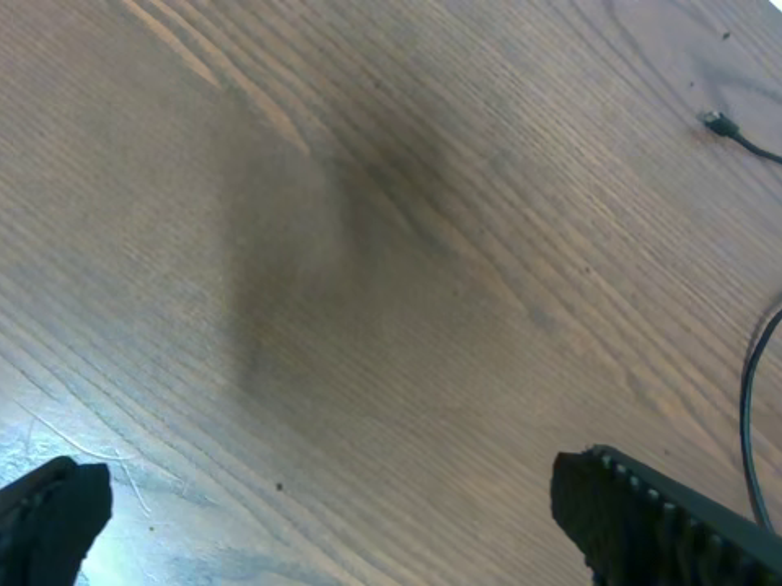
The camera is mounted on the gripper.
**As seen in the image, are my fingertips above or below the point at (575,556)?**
above

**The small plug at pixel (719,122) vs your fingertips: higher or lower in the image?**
higher

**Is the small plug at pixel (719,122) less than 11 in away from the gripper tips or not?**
no

